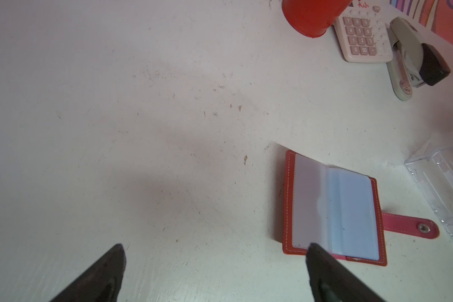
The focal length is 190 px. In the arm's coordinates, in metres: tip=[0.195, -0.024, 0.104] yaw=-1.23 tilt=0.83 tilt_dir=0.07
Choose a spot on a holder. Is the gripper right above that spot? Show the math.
Holder: pixel (333, 208)
Spot straight below the gripper: (185, 237)
Offset right in the picture ≈ 0.179 m
Offset up in the picture ≈ 0.027 m
Picture right, in the arm's axes = (cos(yaw), sin(yaw)) = (cos(-1.23), sin(-1.23)) = (0.334, -0.942)
Picture up, in the arm's axes = (-sin(yaw), cos(yaw)) = (0.942, 0.334)
Move = offset right × picture right + offset up × picture up = 0.179 × (0.334, -0.942) + 0.027 × (0.942, 0.334) = (0.085, -0.160) m
New position = tip + move = (0.195, -0.024) + (0.085, -0.160) = (0.280, -0.184) m
Distance to move = √(0.085² + (-0.160)²) = 0.181 m
Lined up (within 0.02 m)? 0.181 ≥ 0.02, so no
